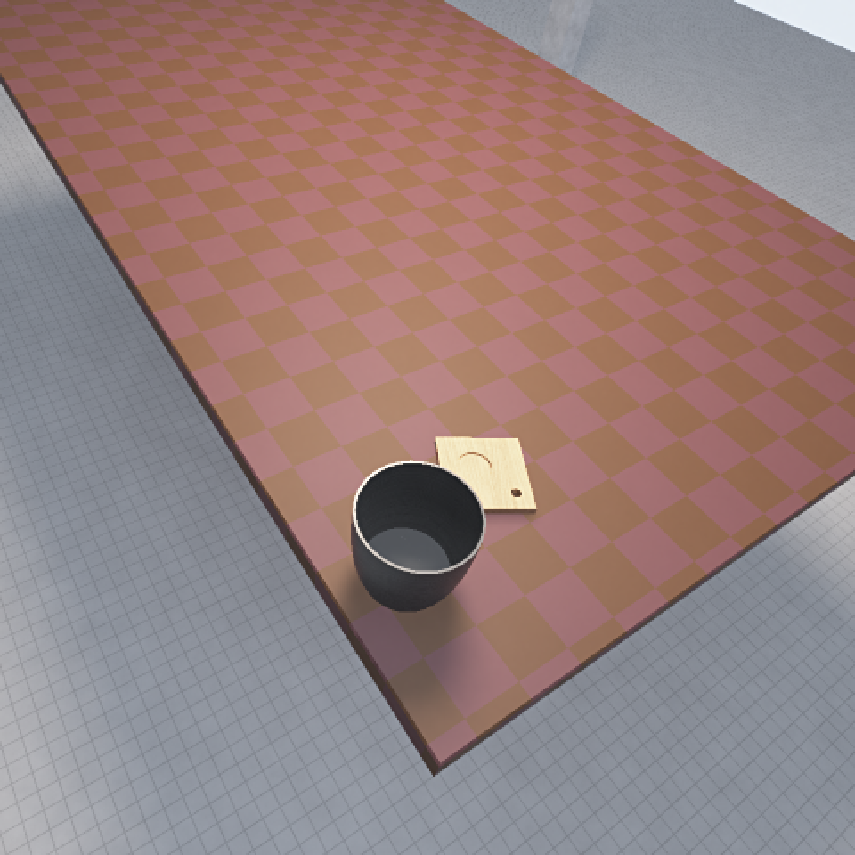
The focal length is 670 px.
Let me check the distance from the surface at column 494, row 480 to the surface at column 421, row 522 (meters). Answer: 0.10
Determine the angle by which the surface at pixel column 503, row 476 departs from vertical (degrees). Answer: 90
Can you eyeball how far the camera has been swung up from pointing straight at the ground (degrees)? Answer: 42
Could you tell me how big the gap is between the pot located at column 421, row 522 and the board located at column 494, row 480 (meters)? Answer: 0.03
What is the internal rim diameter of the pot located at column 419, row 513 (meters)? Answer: 0.10
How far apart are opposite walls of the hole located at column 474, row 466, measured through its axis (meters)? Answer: 0.04
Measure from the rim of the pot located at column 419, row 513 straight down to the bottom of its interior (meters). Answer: 0.08
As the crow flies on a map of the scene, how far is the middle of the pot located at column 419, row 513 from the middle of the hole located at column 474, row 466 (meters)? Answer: 0.14
